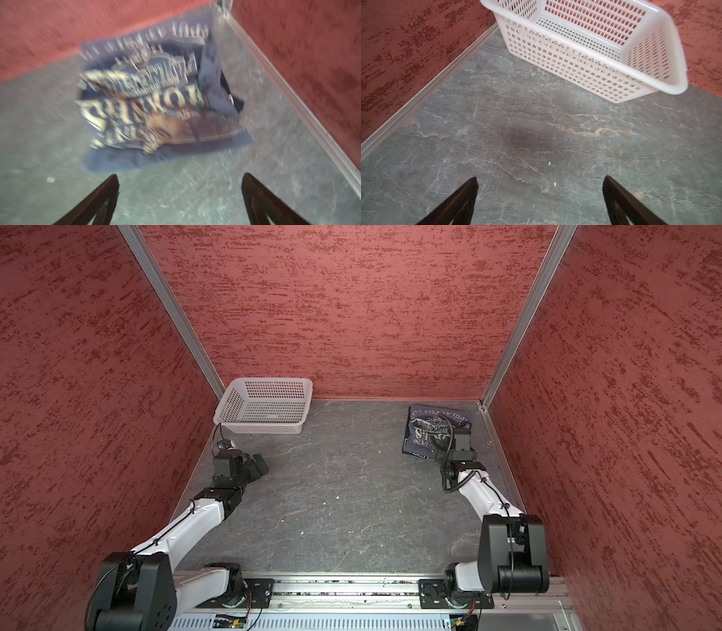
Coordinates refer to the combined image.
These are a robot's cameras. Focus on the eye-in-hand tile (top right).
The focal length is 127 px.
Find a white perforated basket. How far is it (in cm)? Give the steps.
Pixel: (576, 64)
Endpoints: (509, 51), (683, 51)
Size in pixels = 683 - 509 = 174 px
Actual size ≈ 33.3 cm
Distance = focal length · actual size / size in pixels = 127 · 33.3 / 174 = 24.3 cm
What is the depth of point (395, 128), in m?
0.193
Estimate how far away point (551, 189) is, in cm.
19.3
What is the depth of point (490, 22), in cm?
37.5
